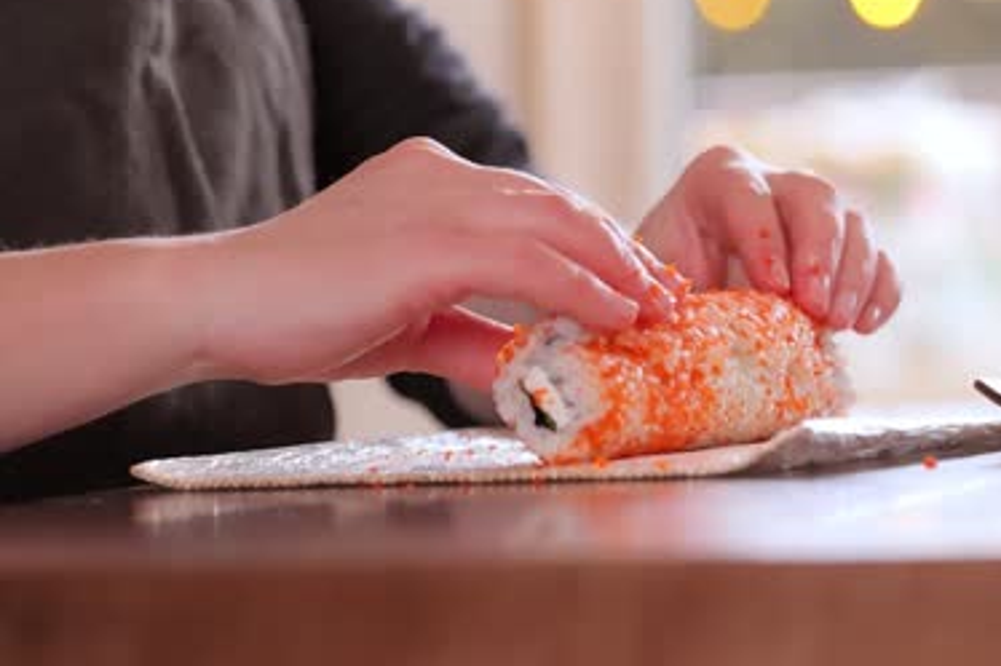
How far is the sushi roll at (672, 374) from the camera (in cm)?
134.7
